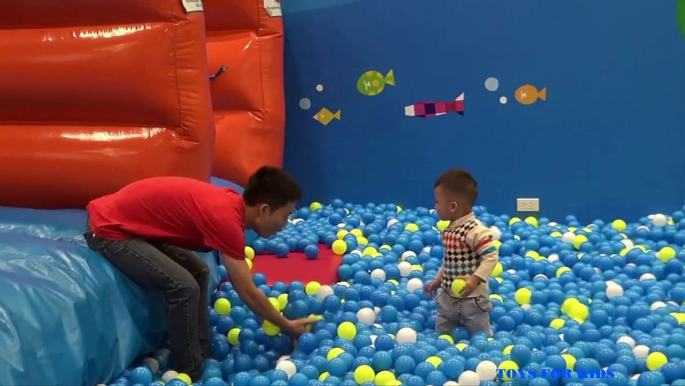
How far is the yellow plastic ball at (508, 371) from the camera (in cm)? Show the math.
Opposite edges: (498, 368), (519, 368)
Physical size ~ 5.8 cm
Apparent size = 519 - 498 = 21 px
Focal length ~ 790 px
Distance = focal length * physical size / apparent size = 790 * 5.8 / 21 = 218.2 cm
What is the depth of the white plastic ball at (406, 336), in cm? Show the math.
Opposite edges: (395, 335), (416, 335)
Physical size ~ 6.6 cm
Apparent size = 416 - 395 = 21 px
Distance = focal length * physical size / apparent size = 790 * 6.6 / 21 = 248.3 cm
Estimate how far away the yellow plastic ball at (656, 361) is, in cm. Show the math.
Opposite edges: (645, 360), (668, 360)
Physical size ~ 6.3 cm
Apparent size = 668 - 645 = 23 px
Distance = focal length * physical size / apparent size = 790 * 6.3 / 23 = 216.4 cm
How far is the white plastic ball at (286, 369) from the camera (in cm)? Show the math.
Opposite edges: (279, 362), (295, 373)
Physical size ~ 5.9 cm
Apparent size = sqrt((295 - 279)**2 + (373 - 362)**2) = 19 px
Distance = focal length * physical size / apparent size = 790 * 5.9 / 19 = 245.3 cm
